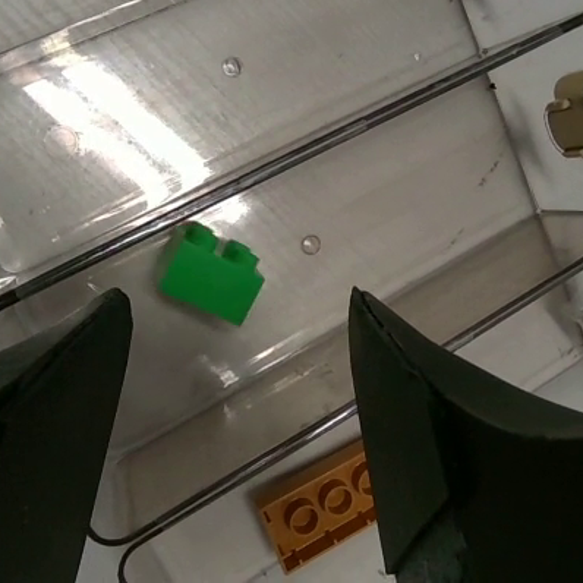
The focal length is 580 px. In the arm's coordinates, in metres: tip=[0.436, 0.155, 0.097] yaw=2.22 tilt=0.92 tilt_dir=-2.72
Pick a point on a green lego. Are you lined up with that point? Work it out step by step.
Green lego: pixel (221, 283)
Where the gripper would land if lowered straight down: (204, 288)
Offset right in the image: about 0.005 m
Offset up in the image: about 0.002 m
Image right, in the arm's axes = (cos(yaw), sin(yaw)) = (cos(2.22), sin(2.22)) = (-0.605, 0.797)
Image up, in the arm's axes = (-sin(yaw), cos(yaw)) = (-0.797, -0.605)
Move = offset right * image right + offset up * image up = 0.005 * (-0.605, 0.797) + 0.002 * (-0.797, -0.605) = (-0.005, 0.003) m
Goal = tip + move = (0.436, 0.155) + (-0.005, 0.003) = (0.431, 0.158) m
Distance to move = sqrt((-0.005)^2 + 0.003^2) = 0.006 m
Lined up (within 0.02 m)? 0.006 < 0.02, so yes
